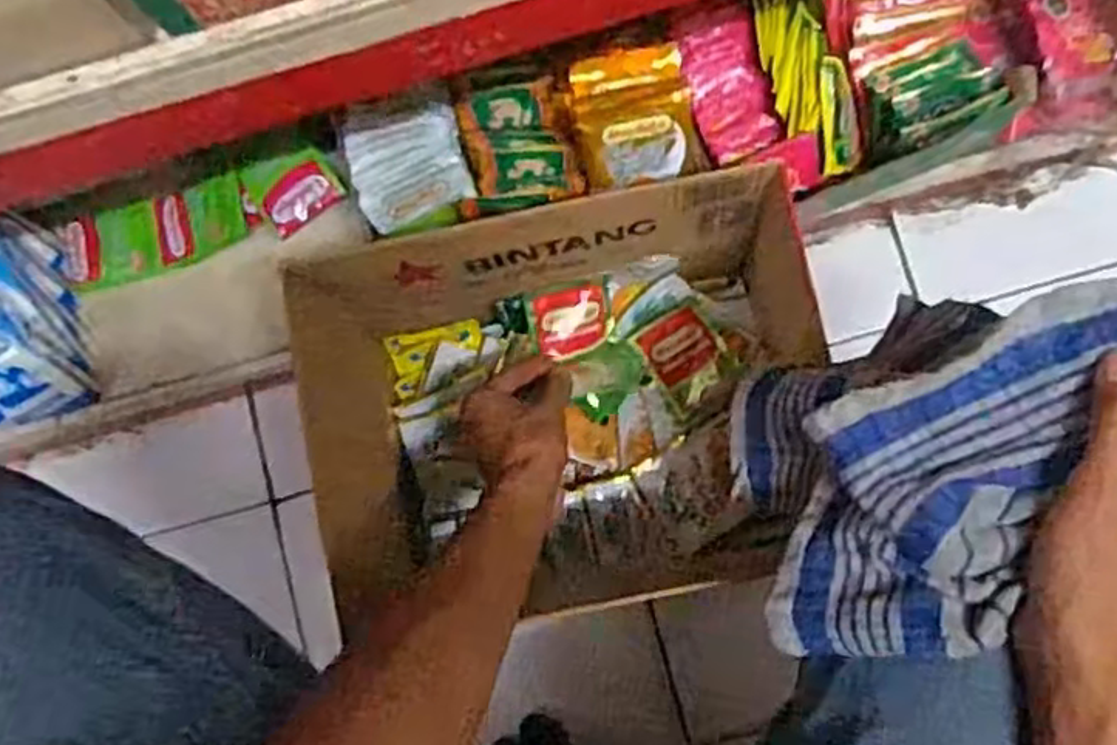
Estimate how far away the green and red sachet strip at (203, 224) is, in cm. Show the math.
Opposite edges: (62, 272), (343, 174)
Physical size: about 24.4 cm
Size in pixels = sqrt((343 - 62)^2 + (272 - 174)^2) = 298 px
Focal length: about 960 px
Distance = focal length * physical size / size in pixels = 960 * 24.4 / 298 = 78.6 cm
